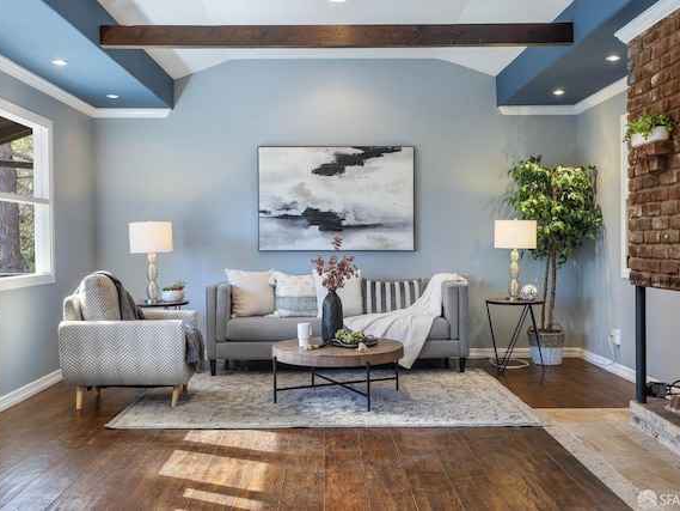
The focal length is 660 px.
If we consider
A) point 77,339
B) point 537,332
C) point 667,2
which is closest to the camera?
point 667,2

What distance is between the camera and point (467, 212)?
21.7 feet

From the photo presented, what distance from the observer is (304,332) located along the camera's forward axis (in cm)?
460

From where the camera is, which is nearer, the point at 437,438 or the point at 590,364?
the point at 437,438

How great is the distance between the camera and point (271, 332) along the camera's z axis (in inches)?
223

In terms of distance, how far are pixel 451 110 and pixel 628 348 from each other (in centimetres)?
280

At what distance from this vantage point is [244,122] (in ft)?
21.6

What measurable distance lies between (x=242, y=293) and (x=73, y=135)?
2.12 metres

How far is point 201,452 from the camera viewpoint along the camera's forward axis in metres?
3.60

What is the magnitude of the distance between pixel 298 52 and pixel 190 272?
2.41 meters

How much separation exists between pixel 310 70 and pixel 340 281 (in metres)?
2.76

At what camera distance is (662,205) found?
3.70 meters

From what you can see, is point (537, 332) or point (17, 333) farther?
point (537, 332)

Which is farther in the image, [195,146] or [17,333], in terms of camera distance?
[195,146]

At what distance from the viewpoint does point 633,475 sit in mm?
3195

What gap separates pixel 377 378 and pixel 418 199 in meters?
2.04

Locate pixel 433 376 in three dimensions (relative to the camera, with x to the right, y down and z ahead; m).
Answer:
(0.78, 1.02, 5.56)

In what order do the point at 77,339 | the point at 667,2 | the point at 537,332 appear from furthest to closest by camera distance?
the point at 537,332 > the point at 77,339 > the point at 667,2

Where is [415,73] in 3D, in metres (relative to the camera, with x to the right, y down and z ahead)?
(0.75, -1.82, 6.61)

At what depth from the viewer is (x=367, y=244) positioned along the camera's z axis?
655 centimetres

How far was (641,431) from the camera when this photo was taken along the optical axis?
154 inches

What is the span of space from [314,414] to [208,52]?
143 inches

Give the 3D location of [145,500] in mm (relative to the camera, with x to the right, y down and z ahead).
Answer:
(-868, 1091, 2930)
